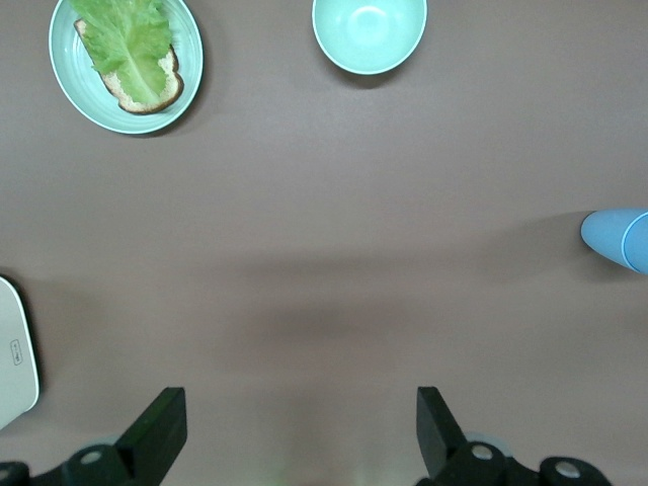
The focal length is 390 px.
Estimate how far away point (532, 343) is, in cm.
59.2
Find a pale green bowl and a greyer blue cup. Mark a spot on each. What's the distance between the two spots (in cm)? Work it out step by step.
Pale green bowl: pixel (368, 35), depth: about 50.7 cm
Greyer blue cup: pixel (615, 233), depth: about 47.7 cm
Difference across the image: about 39.6 cm
Depth difference = 50.7 - 47.7 = 3.0 cm
Straight-line distance = sqrt(difference across the image^2 + depth difference^2) = sqrt(39.6^2 + 3.0^2) = 39.7 cm
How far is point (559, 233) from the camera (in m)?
0.558
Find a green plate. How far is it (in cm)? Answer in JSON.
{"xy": [82, 85], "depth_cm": 52.5}
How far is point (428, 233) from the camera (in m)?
0.563
